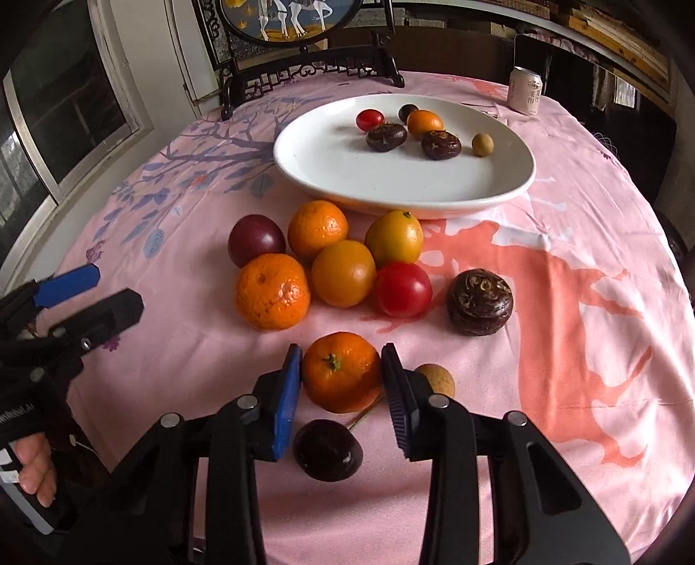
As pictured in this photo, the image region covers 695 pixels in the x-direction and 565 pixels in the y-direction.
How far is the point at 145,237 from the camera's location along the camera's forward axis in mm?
236

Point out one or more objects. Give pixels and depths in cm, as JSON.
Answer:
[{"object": "dark cherry", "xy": [328, 450], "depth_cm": 9.3}, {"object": "mandarin", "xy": [341, 373], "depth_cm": 10.8}]

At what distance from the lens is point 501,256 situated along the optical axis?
165 mm

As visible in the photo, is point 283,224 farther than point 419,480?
Yes

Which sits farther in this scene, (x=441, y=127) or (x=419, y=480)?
(x=441, y=127)

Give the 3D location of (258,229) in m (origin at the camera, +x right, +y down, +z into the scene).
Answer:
(-0.054, -0.034, 0.161)

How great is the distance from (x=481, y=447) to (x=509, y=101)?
1.819 feet

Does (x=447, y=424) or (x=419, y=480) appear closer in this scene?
(x=447, y=424)

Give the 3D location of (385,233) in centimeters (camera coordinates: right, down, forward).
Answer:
(2.4, -2.9, 15.1)

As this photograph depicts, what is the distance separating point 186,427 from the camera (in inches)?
2.60

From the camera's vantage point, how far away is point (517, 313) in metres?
0.140

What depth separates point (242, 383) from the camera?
137mm

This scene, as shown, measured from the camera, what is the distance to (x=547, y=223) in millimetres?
177

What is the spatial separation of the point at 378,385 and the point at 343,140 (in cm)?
26.1

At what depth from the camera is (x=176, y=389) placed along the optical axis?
0.443 feet

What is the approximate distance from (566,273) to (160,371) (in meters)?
0.290

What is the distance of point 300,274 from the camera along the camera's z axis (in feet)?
0.477

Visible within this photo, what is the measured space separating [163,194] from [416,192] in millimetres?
322
